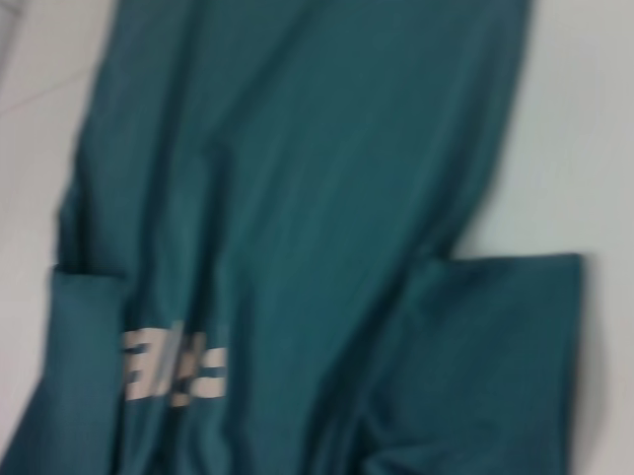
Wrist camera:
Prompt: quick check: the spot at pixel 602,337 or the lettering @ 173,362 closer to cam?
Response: the spot at pixel 602,337

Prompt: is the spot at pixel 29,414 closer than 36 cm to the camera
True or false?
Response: False.

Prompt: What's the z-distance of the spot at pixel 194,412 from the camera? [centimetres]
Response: Approximately 41.2 cm.

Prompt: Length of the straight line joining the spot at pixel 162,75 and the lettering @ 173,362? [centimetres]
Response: Around 29.9 cm, point to point.

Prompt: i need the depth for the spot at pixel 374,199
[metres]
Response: The camera is 0.366 m from the spot at pixel 374,199.

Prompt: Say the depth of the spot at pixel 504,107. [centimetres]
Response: I'd say 32.9 cm.

